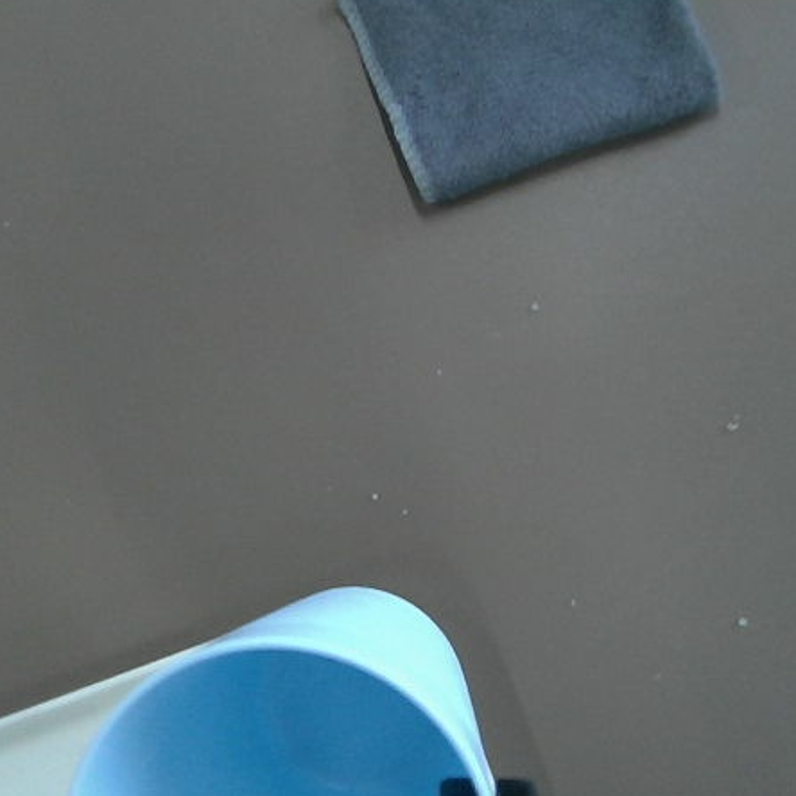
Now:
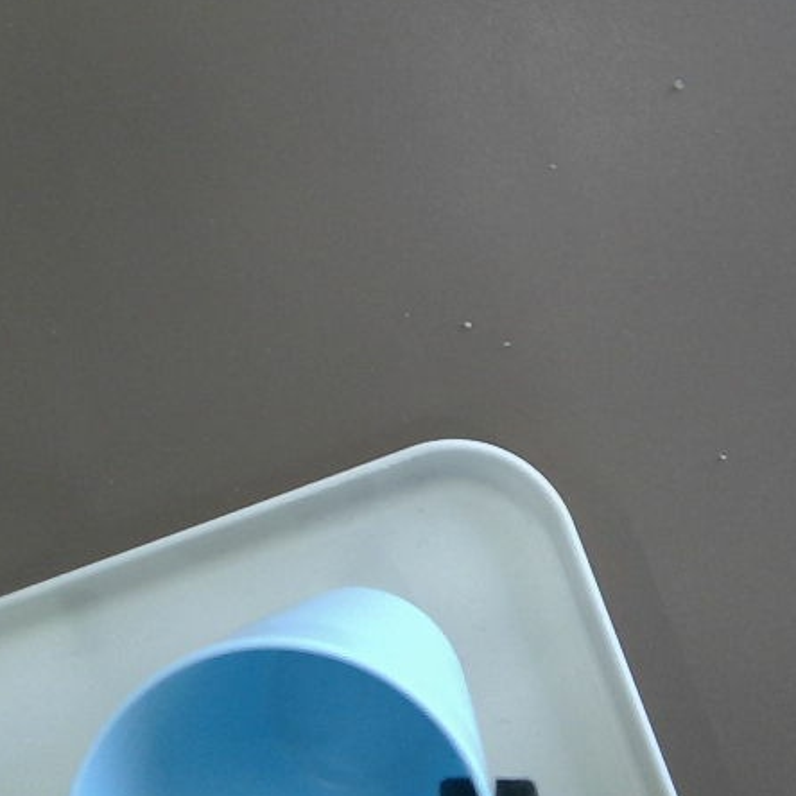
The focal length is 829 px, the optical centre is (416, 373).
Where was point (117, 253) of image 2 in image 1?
[114, 443]
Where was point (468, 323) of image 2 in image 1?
[375, 495]
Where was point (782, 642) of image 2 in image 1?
[620, 756]
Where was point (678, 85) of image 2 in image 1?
[534, 306]
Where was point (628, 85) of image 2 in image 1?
[496, 307]
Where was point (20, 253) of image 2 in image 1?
[44, 444]
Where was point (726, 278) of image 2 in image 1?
[573, 460]
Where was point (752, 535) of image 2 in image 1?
[595, 667]
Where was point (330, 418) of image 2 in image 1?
[271, 572]
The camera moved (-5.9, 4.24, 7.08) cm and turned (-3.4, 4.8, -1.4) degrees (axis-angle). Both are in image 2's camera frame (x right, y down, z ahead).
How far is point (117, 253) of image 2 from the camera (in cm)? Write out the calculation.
Match in image 1: (114, 443)
Lens distortion: small
With the camera's turn undone = (114, 443) rotated by (3.4, -4.8, 1.4) degrees = (33, 387)
Disparity in y = 387 - 253 = 134 px
Pixels from centre = 387 - 373 = 14 px
Depth = (focal length * move down - pixels from centre * move ahead) / disparity = (829 * 4.24 - 14 * 7.08) / 134 = (3514.96 - 99.12) / 134 = 3415.84 / 134 = 25.5 cm
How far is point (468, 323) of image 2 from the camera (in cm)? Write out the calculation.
Match in image 1: (375, 495)
Lens distortion: small
With the camera's turn undone = (375, 495) rotated by (3.4, -4.8, 1.4) degrees = (303, 444)
Disparity in x = 303 - 468 = -165 px
Pixels from centre = 303 - 416 = -113 px
Depth = (focal length * move right - pixels from centre * move ahead) / disparity = (829 * (-5.9) - (-113) * 7.08) / (-165) = (-4891.1 - (-800.04)) / (-165) = -4091.06 / (-165) = 24.8 cm
